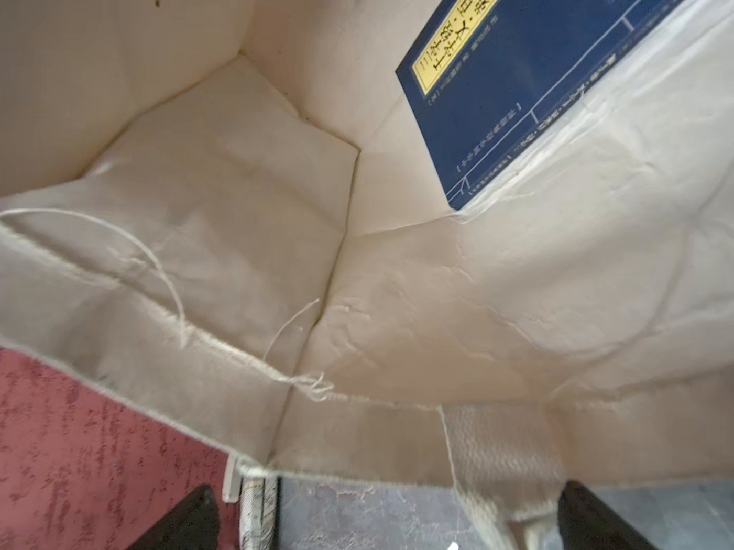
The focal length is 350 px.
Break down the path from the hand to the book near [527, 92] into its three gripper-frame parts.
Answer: 7.5 centimetres right, 10.0 centimetres up, 15.2 centimetres forward
